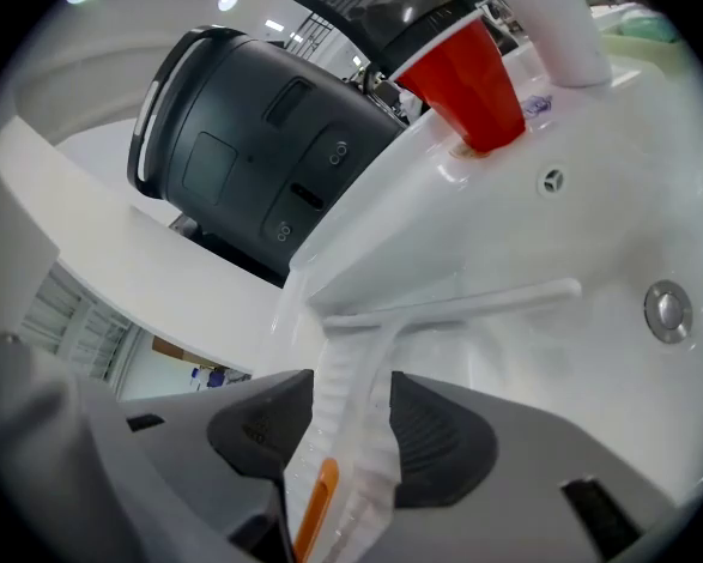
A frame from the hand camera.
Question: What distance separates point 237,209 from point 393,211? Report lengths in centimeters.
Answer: 42.4

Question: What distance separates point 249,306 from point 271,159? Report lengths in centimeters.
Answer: 35.6

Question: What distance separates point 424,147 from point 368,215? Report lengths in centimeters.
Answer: 9.1

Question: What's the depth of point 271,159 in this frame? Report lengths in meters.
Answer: 0.343

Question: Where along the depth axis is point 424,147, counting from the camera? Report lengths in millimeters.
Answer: 144

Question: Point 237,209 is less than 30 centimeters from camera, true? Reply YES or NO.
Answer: NO.

